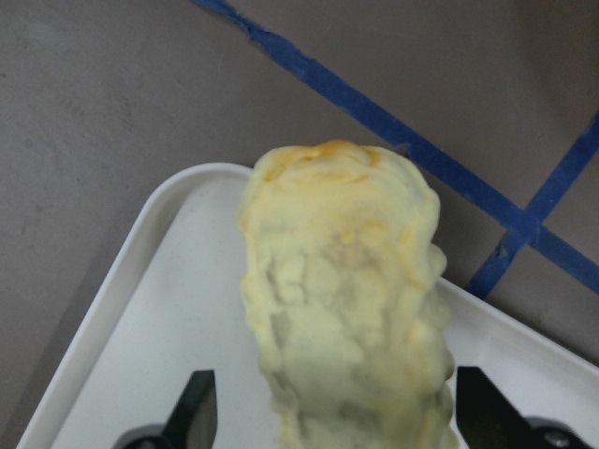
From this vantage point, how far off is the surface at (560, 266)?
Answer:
Looks like 7.2 in.
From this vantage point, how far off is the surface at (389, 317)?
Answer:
Looks like 5.0 in.
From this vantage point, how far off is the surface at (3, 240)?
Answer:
Looks like 7.2 in.
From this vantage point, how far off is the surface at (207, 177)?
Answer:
Looks like 6.8 in.
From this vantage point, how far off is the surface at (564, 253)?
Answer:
Looks like 7.2 in.
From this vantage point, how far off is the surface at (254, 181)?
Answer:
Looks like 5.7 in.
